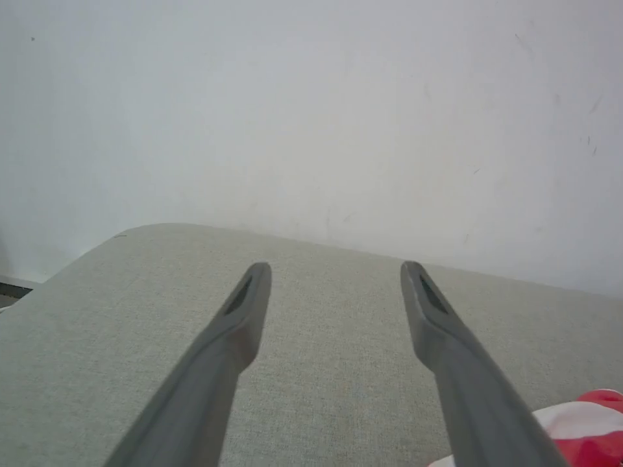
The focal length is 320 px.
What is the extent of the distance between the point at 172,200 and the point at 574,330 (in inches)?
26.14

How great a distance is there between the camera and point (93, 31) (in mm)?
521

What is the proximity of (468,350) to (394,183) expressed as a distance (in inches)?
19.98

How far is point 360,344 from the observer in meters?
0.286

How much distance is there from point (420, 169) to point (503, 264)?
0.260 metres

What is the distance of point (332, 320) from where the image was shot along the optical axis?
1.019ft

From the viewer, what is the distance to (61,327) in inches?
11.66

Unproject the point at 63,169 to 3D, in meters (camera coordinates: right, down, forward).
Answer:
(-0.475, -0.123, 0.652)

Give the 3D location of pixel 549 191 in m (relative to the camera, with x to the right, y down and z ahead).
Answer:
(0.411, -0.073, 0.506)

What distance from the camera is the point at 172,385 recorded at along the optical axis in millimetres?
67

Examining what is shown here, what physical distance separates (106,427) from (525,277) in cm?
67.0

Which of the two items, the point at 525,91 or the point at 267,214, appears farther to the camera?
the point at 267,214

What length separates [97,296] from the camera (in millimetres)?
334

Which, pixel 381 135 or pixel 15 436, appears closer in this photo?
pixel 15 436

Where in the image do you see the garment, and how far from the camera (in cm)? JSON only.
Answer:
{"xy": [614, 421], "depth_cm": 19.4}

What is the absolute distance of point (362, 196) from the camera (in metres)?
0.572

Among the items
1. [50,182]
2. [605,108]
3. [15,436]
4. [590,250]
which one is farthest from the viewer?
[50,182]

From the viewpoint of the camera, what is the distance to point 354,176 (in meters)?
0.556
